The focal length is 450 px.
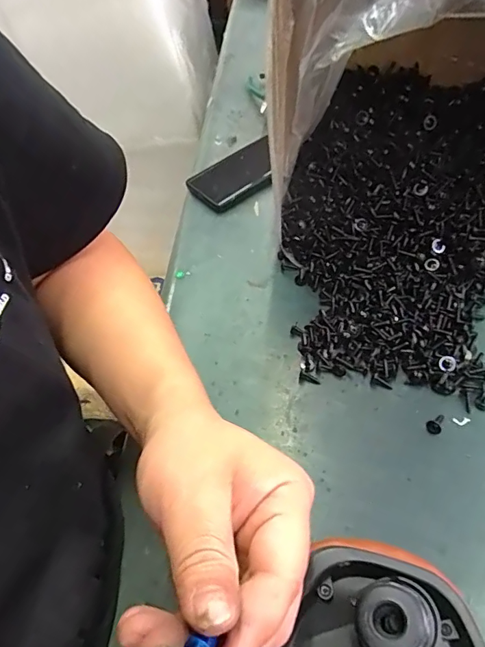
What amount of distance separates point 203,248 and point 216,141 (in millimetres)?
229

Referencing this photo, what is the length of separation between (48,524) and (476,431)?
334 mm

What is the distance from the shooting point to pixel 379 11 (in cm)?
33.3

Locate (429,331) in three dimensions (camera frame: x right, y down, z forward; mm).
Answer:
(180, 9, 425)

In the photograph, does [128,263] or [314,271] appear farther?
[314,271]

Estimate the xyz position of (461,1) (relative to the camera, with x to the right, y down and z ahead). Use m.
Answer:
(0.166, -0.240, 0.358)

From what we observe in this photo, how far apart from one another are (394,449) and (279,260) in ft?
0.828

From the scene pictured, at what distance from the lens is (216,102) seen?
31.20 inches

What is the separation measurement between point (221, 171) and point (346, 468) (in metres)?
0.449

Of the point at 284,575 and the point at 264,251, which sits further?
the point at 264,251

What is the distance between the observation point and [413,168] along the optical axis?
0.493 meters

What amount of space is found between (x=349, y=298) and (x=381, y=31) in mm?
224

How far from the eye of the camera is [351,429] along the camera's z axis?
15.31 inches

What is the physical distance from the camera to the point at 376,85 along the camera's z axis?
1.727 ft

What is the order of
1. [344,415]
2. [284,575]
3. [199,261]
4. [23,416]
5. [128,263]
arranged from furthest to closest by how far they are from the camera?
[199,261] → [344,415] → [128,263] → [23,416] → [284,575]

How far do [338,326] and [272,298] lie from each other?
0.284 feet

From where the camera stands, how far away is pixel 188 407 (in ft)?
0.792

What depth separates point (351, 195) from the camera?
1.628ft

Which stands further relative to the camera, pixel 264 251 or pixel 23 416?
pixel 264 251

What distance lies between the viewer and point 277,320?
475 millimetres

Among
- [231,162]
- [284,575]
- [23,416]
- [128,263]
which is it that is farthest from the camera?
[231,162]

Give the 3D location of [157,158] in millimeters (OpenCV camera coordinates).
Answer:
(-185, -359, 1055)

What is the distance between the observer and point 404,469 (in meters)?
0.361
